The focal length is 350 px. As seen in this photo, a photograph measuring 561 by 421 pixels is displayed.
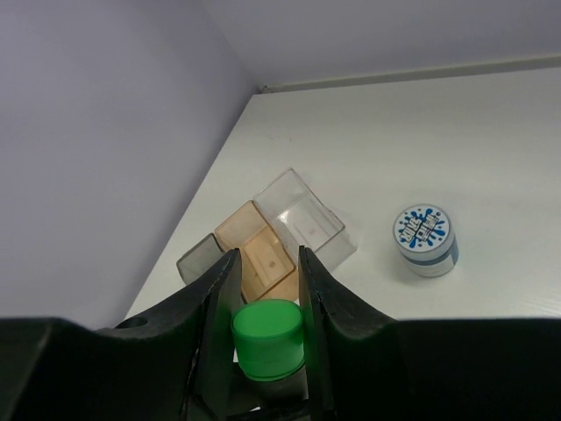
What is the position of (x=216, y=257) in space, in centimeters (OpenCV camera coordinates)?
(-11.2, 7.5, 58.7)

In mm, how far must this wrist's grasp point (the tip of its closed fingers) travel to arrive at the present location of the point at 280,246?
407

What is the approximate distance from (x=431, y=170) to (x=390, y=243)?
4.94 inches

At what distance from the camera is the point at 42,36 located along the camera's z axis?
508 millimetres

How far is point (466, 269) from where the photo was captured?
0.406 metres

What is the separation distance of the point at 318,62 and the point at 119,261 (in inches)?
22.32

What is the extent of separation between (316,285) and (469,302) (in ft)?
1.177

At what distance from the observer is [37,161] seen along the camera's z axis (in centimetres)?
52.7

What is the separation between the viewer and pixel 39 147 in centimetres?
52.6

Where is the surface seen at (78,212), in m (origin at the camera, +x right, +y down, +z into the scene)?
(-0.347, -0.001, 0.586)

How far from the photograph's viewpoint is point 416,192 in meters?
0.491

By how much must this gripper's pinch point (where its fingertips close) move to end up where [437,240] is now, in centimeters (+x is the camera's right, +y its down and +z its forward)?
(17.1, 1.0, 21.9)

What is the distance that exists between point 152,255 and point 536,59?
75.0 centimetres

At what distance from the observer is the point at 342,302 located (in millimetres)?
88

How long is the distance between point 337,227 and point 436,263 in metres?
0.162

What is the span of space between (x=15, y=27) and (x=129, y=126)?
20.4 centimetres

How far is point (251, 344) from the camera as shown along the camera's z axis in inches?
4.48

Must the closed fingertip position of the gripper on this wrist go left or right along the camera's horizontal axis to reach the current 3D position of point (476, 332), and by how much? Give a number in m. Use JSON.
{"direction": "right", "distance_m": 0.024}

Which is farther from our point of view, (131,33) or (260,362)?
(131,33)

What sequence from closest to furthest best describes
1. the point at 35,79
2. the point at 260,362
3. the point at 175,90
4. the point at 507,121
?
the point at 260,362 → the point at 507,121 → the point at 35,79 → the point at 175,90

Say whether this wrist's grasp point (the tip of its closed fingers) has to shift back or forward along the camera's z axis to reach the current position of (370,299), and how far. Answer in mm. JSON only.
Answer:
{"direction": "forward", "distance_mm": 295}

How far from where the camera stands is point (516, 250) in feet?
1.281

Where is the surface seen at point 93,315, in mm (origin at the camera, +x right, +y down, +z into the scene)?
(-348, 188, 633)

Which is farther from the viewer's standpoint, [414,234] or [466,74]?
[466,74]

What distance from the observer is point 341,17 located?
60.9 cm

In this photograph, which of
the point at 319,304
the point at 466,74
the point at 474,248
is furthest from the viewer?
the point at 466,74

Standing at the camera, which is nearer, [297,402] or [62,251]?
[297,402]
